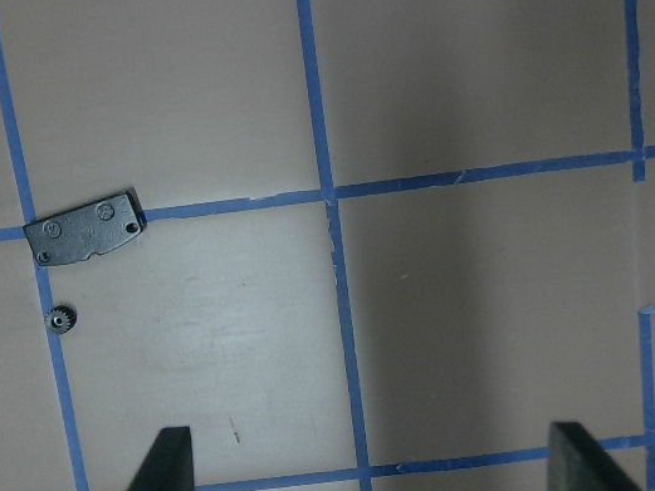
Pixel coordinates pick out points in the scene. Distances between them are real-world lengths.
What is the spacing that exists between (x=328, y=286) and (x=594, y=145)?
23.6 cm

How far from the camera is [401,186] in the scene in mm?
460

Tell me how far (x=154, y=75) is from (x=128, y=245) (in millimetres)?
136

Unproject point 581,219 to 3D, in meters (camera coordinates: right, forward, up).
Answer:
(0.201, 0.464, 0.021)

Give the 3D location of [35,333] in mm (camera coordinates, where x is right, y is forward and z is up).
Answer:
(-241, 482, -73)

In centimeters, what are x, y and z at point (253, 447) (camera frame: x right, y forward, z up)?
(-6.3, 49.9, -17.1)

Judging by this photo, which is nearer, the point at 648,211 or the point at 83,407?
the point at 648,211

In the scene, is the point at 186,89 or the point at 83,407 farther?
the point at 83,407

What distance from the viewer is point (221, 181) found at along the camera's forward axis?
45.9 cm

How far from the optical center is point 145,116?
1.478 feet

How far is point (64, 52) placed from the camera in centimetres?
44.2

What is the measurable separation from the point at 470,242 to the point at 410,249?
0.158 feet

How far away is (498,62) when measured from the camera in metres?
0.443

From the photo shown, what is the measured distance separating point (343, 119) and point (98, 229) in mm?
211

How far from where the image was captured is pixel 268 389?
1.608 ft

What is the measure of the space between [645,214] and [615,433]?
0.186 metres

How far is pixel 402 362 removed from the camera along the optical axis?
0.485 meters

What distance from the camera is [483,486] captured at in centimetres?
50.4

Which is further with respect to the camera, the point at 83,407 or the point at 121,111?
the point at 83,407

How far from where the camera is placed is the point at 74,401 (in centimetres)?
49.2

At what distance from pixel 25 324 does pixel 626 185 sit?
0.497 m
